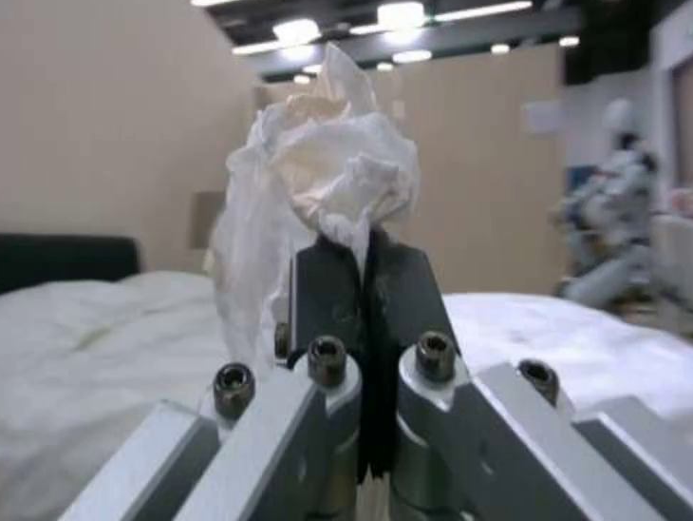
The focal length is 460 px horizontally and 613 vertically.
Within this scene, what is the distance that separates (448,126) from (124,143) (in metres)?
2.443

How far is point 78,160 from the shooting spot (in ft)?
5.483

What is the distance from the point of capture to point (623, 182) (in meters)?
2.448

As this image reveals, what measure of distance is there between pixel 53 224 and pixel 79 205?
0.139 m

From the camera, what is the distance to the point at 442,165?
3.596 metres

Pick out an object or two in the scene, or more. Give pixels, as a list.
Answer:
- white tissue (317,173)

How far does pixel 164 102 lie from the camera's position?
2253 millimetres

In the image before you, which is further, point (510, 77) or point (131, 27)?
point (510, 77)

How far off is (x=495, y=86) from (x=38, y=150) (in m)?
3.084

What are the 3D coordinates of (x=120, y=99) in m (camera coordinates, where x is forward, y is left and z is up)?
(1.905, 0.983, 0.523)

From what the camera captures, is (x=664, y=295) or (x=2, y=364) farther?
(x=664, y=295)

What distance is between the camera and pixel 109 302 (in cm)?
127.7

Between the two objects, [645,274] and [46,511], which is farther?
[645,274]

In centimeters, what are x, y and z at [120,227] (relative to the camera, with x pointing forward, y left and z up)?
(192.4, 98.6, 10.6)

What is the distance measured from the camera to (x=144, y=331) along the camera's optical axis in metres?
1.230

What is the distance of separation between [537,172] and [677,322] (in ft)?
3.940

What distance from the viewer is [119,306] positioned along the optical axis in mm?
1292

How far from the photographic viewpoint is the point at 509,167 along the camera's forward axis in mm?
3519
